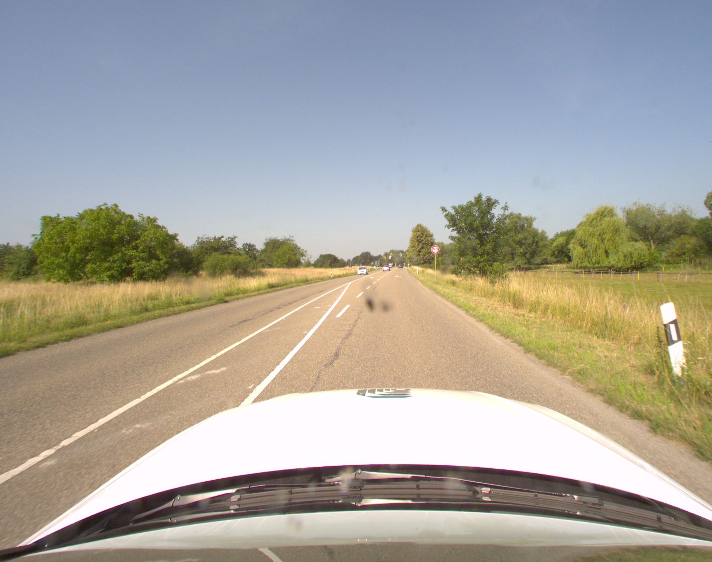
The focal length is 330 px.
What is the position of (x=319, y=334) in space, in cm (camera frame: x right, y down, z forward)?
(-79, 119, 765)

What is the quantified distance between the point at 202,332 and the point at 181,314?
159 inches

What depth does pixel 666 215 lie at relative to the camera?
70786 mm

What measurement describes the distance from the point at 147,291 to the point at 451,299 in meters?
20.7

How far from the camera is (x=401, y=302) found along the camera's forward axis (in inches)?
522

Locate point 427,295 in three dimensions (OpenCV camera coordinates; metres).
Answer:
(3.61, 0.69, 16.29)

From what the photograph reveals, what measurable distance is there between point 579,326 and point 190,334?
9.26m

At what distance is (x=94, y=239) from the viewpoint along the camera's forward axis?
90.7 feet

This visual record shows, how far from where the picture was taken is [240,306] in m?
13.9

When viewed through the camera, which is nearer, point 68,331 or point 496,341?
point 496,341

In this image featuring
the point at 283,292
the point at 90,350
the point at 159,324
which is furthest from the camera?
the point at 283,292

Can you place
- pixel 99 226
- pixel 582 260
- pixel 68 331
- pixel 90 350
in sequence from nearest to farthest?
pixel 90 350 < pixel 68 331 < pixel 99 226 < pixel 582 260

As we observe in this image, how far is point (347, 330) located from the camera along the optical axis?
8.02m

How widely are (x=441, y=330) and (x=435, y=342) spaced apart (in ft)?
4.14

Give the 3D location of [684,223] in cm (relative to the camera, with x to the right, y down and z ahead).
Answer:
(7759, -1325, 7188)

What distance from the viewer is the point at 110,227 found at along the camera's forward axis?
29.0m

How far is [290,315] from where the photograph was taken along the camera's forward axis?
1074cm

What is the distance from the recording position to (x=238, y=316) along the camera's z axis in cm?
1084

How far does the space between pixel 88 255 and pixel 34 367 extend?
27597 mm

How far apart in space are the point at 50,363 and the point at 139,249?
2705 cm

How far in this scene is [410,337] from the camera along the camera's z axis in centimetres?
700

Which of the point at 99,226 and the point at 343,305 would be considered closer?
the point at 343,305

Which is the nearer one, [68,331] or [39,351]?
[39,351]
